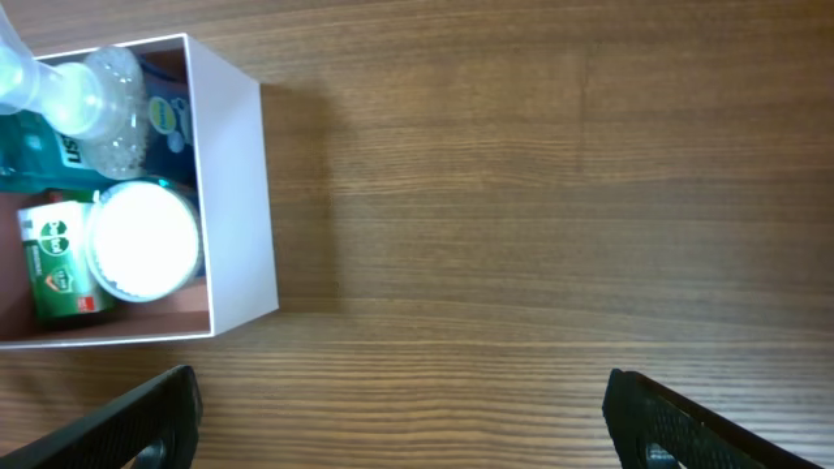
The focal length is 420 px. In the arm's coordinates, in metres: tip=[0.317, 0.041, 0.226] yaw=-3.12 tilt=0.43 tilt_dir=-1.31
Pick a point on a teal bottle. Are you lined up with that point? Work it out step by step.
Teal bottle: pixel (42, 158)
Where the gripper would land: (446, 274)
Error right in the picture ≈ -0.241 m
Error up in the picture ≈ 0.076 m
Picture right, in the arm's axes = (cos(yaw), sin(yaw)) = (cos(-3.12), sin(-3.12)) = (-1.000, -0.022)
Picture up, in the arm's axes = (-sin(yaw), cos(yaw)) = (0.022, -1.000)
Move = error right × picture right + error up × picture up = -0.241 × (-1.000, -0.022) + 0.076 × (0.022, -1.000) = (0.243, -0.071) m
Target = tip + move = (0.317, 0.041) + (0.243, -0.071) = (0.560, -0.030) m
Length of the move = √(0.243² + (-0.071)²) = 0.253 m
Lined up (within 0.02 m)? 0.253 ≥ 0.02, so no
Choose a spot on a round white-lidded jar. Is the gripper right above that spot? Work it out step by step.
Round white-lidded jar: pixel (143, 223)
Where the gripper would land: (446, 274)
Error right in the picture ≈ -0.198 m
Error up in the picture ≈ 0.038 m
Picture right, in the arm's axes = (cos(yaw), sin(yaw)) = (cos(-3.12), sin(-3.12)) = (-1.000, -0.022)
Picture up, in the arm's axes = (-sin(yaw), cos(yaw)) = (0.022, -1.000)
Move = error right × picture right + error up × picture up = -0.198 × (-1.000, -0.022) + 0.038 × (0.022, -1.000) = (0.199, -0.034) m
Target = tip + move = (0.317, 0.041) + (0.199, -0.034) = (0.516, 0.007) m
Length of the move = √(0.199² + (-0.034)²) = 0.202 m
Lined up (within 0.02 m)? 0.202 ≥ 0.02, so no
